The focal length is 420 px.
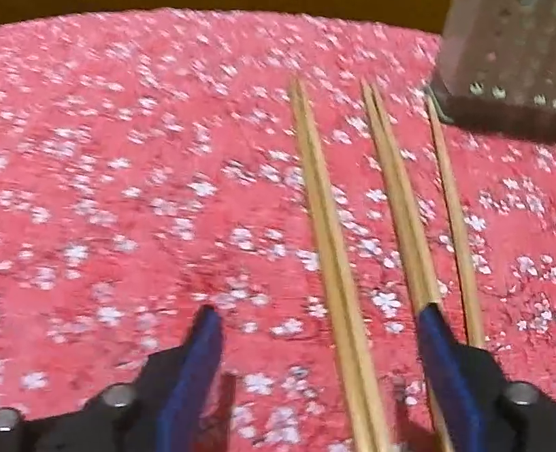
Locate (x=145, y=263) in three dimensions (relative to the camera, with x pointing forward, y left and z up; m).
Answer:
(0.185, 0.061, -0.017)

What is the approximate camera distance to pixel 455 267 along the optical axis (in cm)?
19.0

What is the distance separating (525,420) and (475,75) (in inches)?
9.48

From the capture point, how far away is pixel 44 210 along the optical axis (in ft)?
0.664

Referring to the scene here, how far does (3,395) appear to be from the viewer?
13.5 centimetres

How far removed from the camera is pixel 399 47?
350mm

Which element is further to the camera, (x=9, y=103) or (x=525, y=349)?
(x=9, y=103)

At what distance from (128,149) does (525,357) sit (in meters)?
0.239

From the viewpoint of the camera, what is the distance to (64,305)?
0.167 m

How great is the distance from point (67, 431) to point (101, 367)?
3.47 inches

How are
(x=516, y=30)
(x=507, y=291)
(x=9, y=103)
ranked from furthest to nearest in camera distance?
(x=9, y=103) > (x=516, y=30) > (x=507, y=291)

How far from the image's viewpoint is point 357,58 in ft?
1.076

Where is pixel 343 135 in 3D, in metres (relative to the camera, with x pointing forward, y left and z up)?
(0.254, -0.040, 0.056)

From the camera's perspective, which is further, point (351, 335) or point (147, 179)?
point (147, 179)

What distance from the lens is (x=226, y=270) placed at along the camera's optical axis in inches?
7.26

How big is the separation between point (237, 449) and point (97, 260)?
0.106 metres

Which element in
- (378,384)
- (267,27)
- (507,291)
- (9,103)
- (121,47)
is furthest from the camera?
(267,27)

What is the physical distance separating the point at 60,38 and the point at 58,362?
0.341 meters

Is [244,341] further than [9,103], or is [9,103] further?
[9,103]

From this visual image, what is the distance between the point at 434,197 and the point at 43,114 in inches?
10.63

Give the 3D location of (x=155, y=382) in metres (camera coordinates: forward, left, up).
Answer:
(0.084, 0.027, -0.034)

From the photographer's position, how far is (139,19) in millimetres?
374

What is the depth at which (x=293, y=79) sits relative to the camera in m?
0.298
